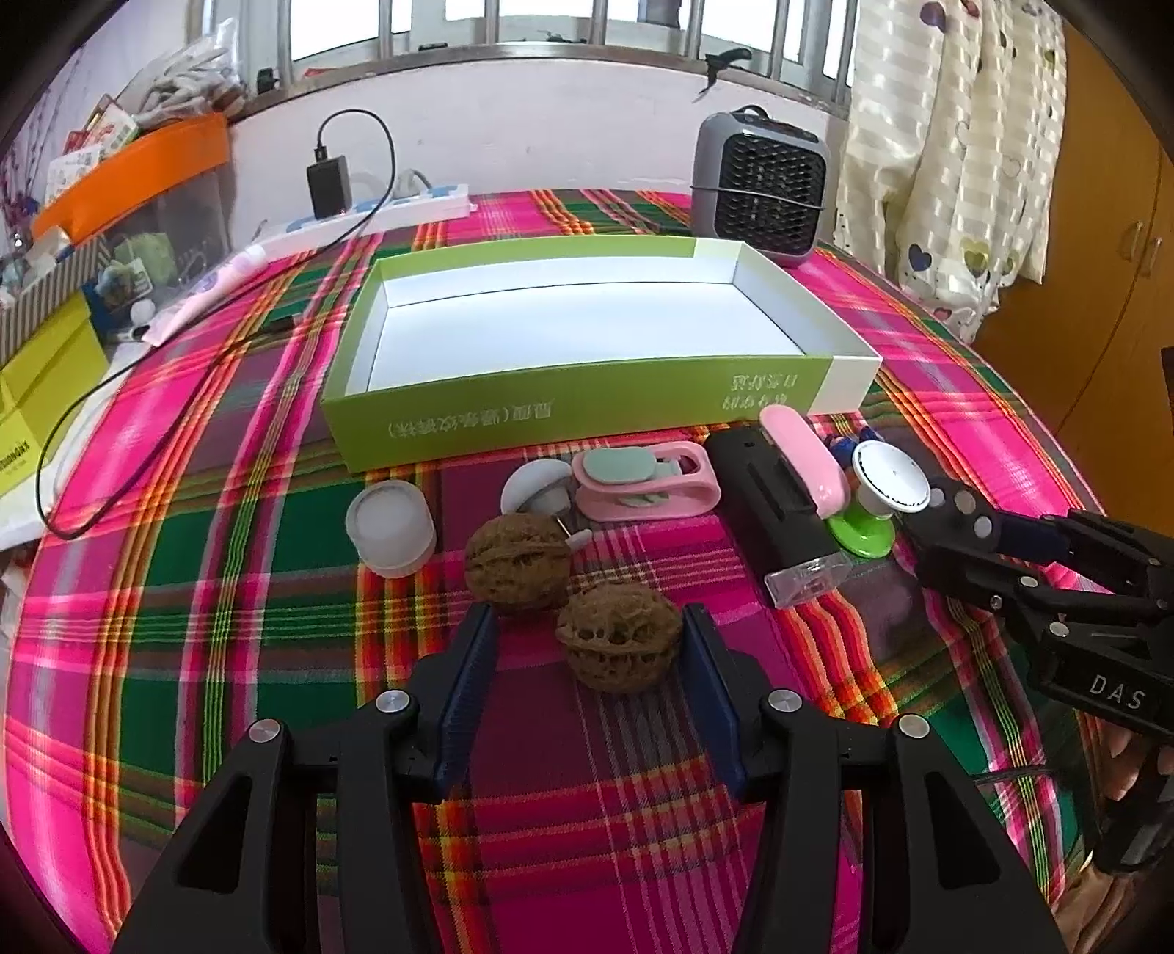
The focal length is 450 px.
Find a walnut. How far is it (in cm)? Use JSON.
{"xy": [515, 558], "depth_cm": 11.8}
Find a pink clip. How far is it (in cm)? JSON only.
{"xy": [695, 492], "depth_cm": 14.4}
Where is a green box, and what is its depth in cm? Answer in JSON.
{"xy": [486, 346], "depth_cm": 21.6}
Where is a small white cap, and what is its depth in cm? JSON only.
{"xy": [389, 521], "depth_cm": 12.7}
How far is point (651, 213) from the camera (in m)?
0.42
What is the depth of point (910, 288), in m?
0.58
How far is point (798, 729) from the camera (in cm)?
6.4
